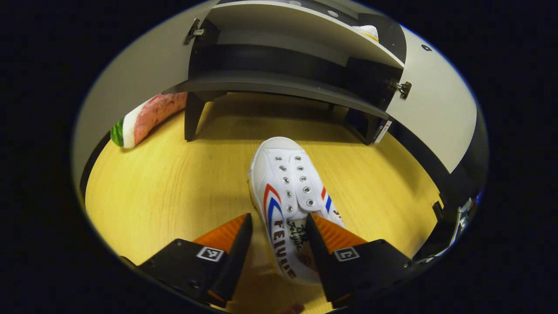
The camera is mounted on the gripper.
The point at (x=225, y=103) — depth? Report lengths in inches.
15.3 inches
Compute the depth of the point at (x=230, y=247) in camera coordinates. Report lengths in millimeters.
78 millimeters
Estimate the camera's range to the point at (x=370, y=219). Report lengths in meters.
0.177 meters
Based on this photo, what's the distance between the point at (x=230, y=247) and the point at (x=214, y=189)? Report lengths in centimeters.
11.4 centimeters
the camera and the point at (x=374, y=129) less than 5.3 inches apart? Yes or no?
no
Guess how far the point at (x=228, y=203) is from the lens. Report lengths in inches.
6.5 inches
